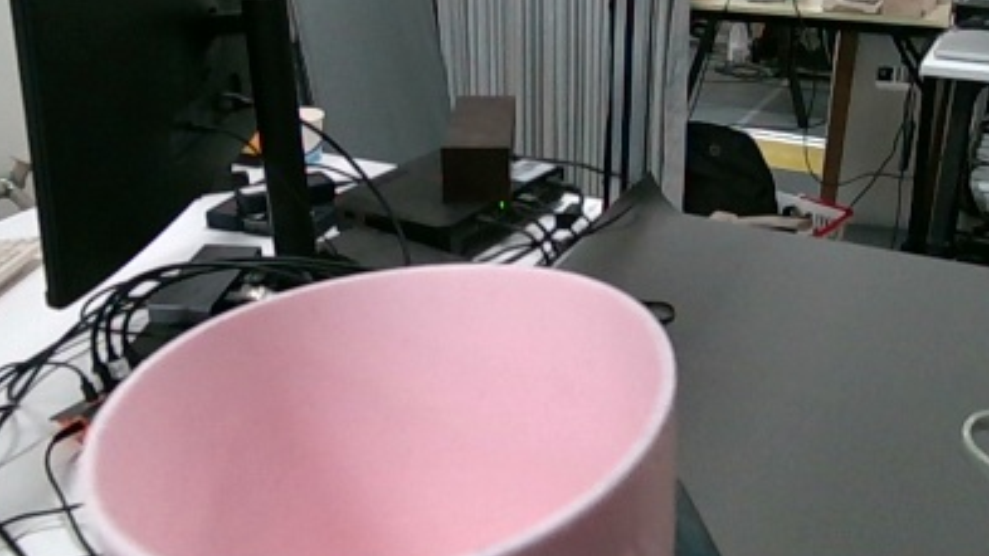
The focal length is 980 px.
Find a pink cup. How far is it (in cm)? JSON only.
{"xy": [381, 496], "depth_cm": 16.3}
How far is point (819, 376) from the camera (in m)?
0.874
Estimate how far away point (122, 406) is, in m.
0.124
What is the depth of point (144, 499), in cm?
12.2
